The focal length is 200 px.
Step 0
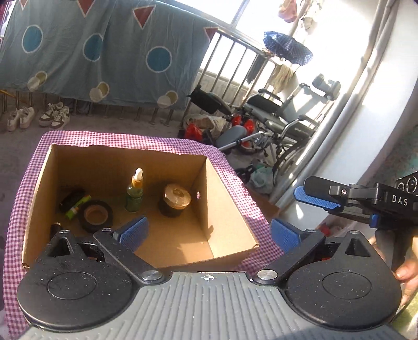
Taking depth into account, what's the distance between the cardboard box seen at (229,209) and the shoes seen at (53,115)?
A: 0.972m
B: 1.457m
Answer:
B
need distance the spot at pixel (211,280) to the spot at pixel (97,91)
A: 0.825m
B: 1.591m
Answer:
B
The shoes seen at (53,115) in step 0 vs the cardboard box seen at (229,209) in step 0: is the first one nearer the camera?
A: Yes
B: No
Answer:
B
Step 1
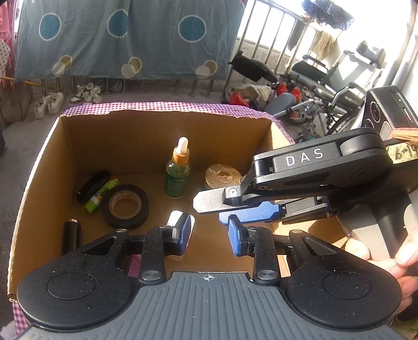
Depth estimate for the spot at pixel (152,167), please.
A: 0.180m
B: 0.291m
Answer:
B
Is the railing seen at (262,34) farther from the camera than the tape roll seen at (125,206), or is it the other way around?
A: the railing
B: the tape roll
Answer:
A
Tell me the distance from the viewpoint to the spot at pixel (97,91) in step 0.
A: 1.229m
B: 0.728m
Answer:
A
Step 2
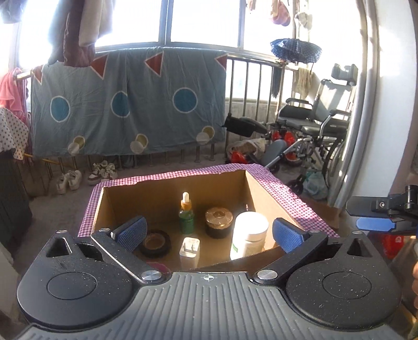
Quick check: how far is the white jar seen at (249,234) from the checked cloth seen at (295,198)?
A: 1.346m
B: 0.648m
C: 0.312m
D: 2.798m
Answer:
C
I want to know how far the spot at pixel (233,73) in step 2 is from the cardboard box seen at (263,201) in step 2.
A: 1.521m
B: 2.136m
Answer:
A
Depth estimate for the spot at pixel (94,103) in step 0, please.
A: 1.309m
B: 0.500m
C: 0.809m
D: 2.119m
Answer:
A
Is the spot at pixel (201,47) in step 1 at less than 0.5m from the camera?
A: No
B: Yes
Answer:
A
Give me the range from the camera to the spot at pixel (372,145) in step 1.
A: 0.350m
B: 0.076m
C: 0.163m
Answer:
B
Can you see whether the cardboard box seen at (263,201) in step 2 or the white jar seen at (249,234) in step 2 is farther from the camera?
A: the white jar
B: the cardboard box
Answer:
B
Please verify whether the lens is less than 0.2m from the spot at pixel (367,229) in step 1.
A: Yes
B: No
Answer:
A
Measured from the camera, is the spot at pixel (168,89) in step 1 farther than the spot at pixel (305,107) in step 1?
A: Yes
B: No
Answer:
A
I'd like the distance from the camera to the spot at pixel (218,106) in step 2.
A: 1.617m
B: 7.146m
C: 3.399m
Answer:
A
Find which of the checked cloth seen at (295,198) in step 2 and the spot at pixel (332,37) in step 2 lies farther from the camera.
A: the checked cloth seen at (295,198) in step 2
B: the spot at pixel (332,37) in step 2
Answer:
B
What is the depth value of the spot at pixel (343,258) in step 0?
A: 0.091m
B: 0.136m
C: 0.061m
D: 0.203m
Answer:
C
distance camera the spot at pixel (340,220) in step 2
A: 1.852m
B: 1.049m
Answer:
B
